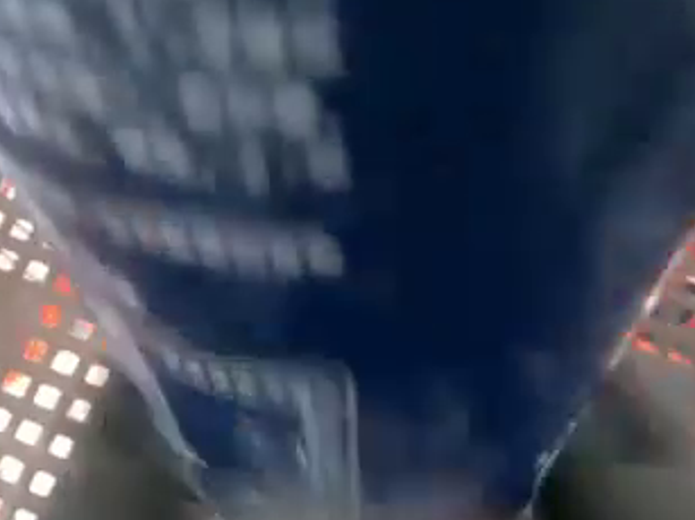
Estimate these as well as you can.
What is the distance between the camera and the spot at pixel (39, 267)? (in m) 0.212 m
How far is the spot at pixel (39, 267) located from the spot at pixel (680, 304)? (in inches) 7.4 in
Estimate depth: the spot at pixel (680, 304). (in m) 0.229 m
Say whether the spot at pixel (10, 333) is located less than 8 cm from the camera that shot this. no
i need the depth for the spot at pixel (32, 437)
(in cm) 19.6 cm
